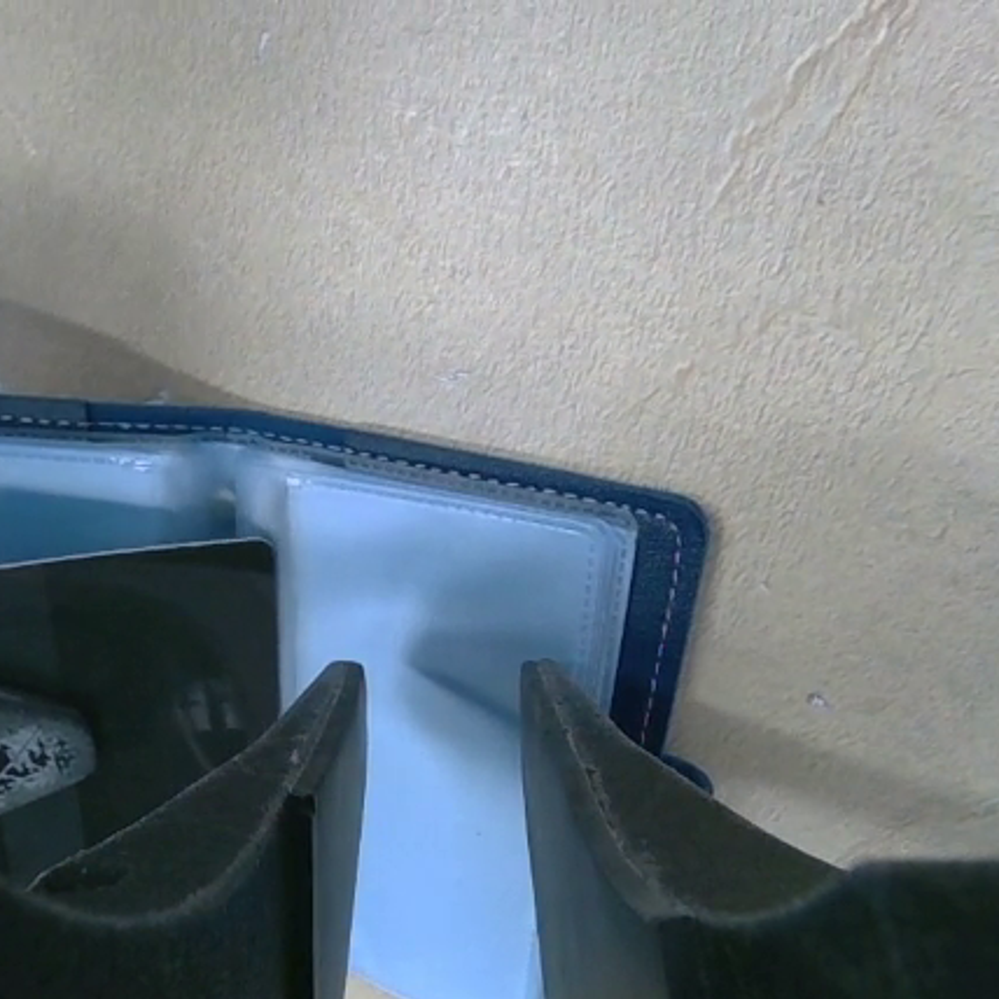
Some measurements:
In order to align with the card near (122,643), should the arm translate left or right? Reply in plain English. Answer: The side of the gripper that the card near (122,643) is on is the left.
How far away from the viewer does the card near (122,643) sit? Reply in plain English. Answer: The camera's distance to the card near (122,643) comes out to 16.1 cm.
